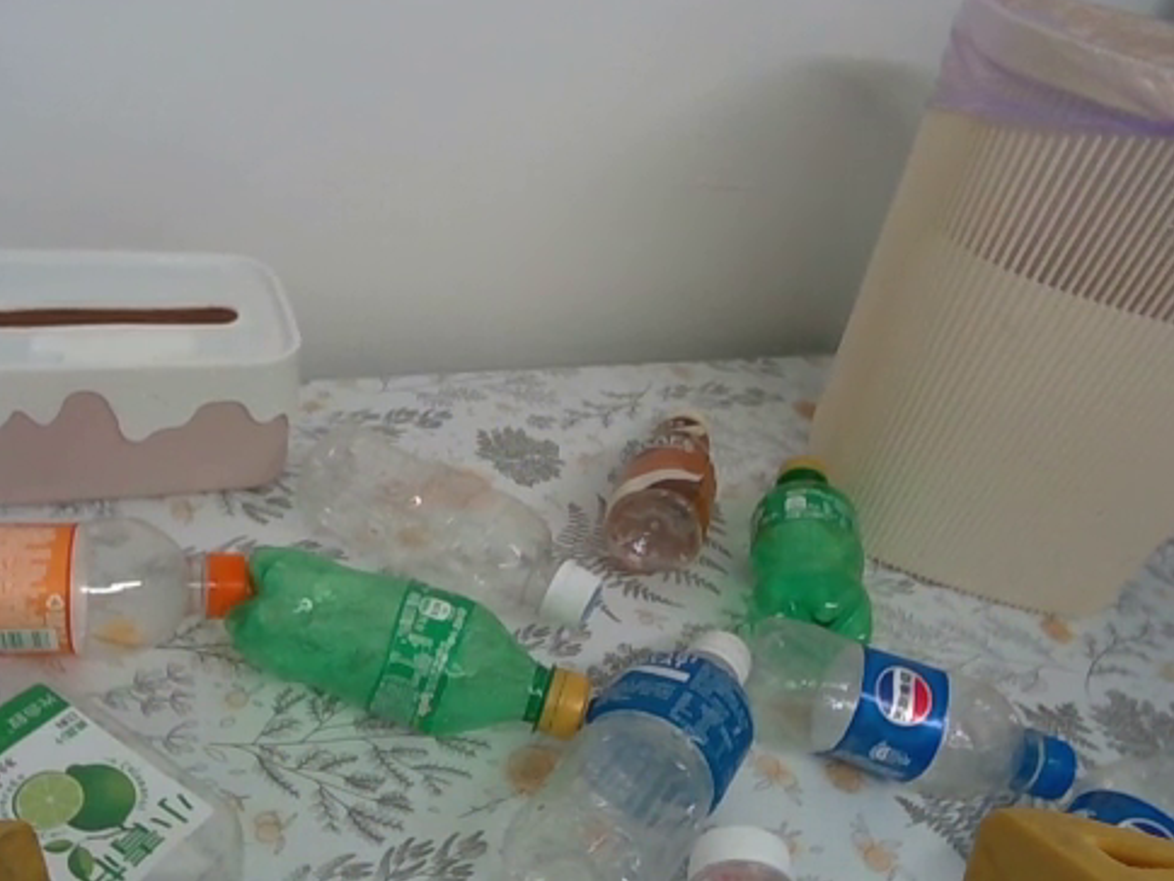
### Which half of the photo, left or right, would you crop off to get rid of the green bottle seen at (403, 647)?
left

### If a robot used the green bottle seen at (403, 647)'s position as its estimate of where the orange-label bottle seen at (15, 562) is, which way would that estimate be off in the image, left or right?
right

